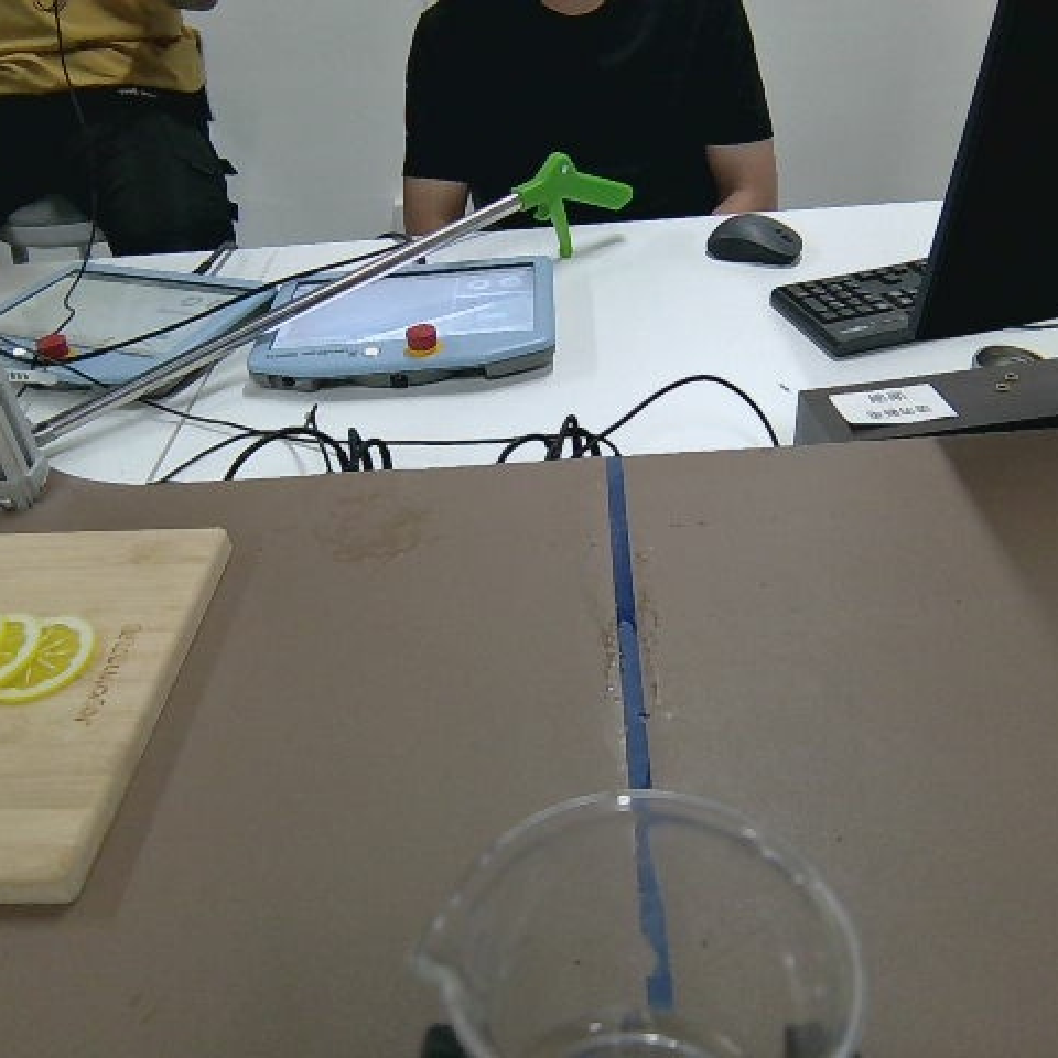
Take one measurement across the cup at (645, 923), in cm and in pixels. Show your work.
True span ≈ 16.1 cm
Opposite edges: (433, 923), (849, 923)
Apparent span = 849 - 433 = 416 px
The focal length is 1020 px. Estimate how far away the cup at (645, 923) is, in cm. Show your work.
Depth = focal length × true span / apparent span = 1020 × 16.1 / 416 = 39.5 cm
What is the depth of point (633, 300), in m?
1.09
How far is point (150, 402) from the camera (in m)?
0.98
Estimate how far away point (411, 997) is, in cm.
38.2
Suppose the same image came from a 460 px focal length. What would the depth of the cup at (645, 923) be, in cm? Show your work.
Depth = focal length × true span / apparent span = 460 × 16.1 / 416 = 17.8 cm
